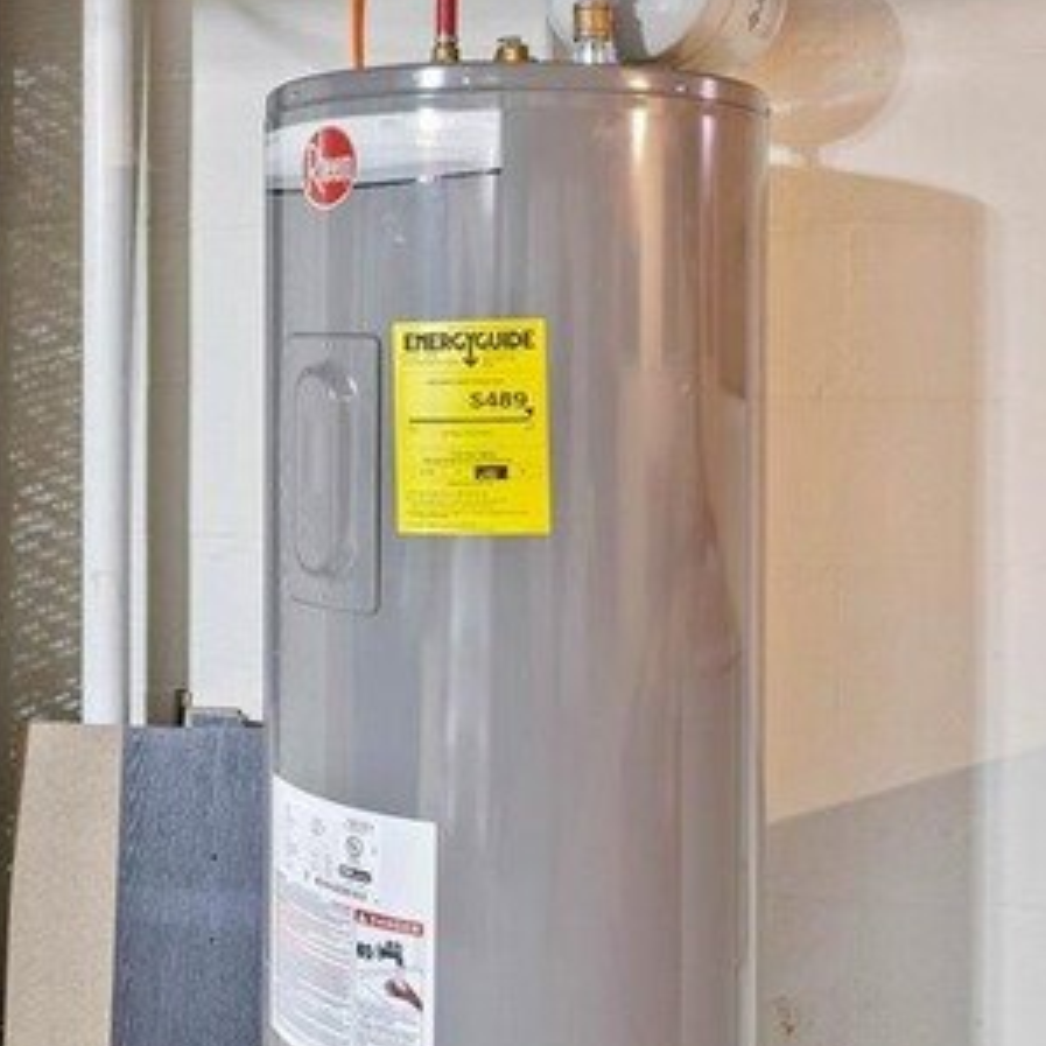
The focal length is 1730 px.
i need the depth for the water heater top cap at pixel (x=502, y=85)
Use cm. Its depth is about 167.2 cm.
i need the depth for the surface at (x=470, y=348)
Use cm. Its depth is about 168.8 cm.
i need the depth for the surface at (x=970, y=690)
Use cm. Its depth is about 224.8 cm.
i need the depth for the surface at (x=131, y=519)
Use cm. Its depth is about 250.0 cm.
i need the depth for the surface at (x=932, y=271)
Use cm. Its depth is about 225.4 cm.
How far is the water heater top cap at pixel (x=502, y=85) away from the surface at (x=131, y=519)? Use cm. About 107.9 cm, straight-line.
